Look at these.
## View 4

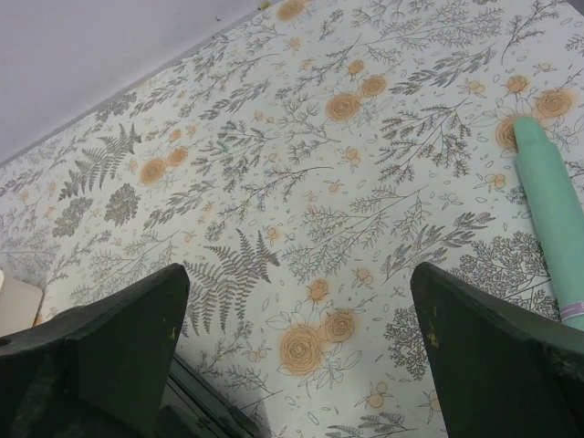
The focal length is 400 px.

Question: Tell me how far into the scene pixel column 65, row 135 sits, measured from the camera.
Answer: 64 centimeters.

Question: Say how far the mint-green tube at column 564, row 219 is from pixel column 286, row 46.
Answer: 39 centimeters.

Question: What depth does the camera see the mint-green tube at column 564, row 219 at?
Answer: 29 centimeters.

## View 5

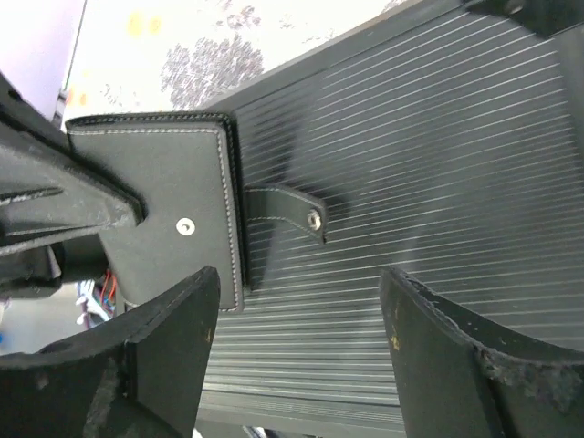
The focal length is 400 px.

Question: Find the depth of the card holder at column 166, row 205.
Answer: 19 centimeters.

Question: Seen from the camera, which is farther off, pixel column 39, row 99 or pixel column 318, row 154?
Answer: Pixel column 39, row 99.

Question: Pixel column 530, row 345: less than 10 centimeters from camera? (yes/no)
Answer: Yes.

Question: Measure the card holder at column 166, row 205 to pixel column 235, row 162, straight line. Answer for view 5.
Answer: 4 centimeters.

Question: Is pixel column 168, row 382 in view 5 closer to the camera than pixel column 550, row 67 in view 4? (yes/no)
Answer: Yes.

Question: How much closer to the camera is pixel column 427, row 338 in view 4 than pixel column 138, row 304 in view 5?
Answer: 9 centimeters.

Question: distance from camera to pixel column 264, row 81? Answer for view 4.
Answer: 51 centimeters.

